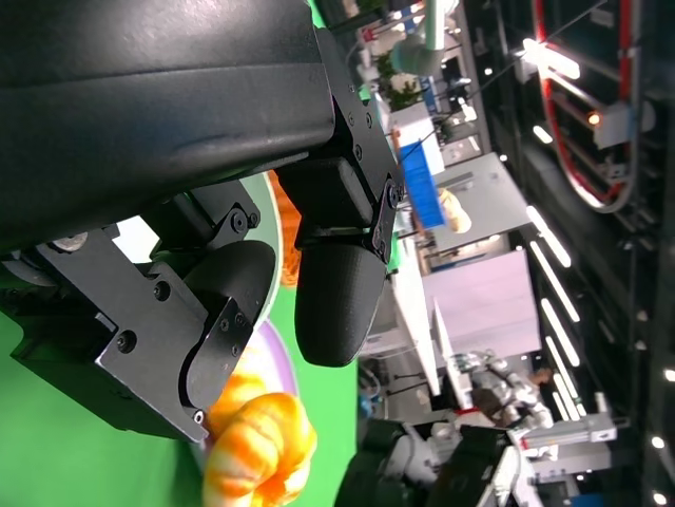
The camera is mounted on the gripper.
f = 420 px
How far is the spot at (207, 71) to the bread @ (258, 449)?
About 0.317 m, straight-line.
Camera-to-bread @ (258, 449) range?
Close to 0.323 m.
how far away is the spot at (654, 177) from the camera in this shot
The depth is 3.657 m.
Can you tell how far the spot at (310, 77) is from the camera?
I'd say 0.092 m.
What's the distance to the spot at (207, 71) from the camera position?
It's 0.069 m away.
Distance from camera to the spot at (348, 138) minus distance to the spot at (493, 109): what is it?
That's about -5.416 m.
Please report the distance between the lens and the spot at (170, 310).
It's roughly 0.093 m from the lens.
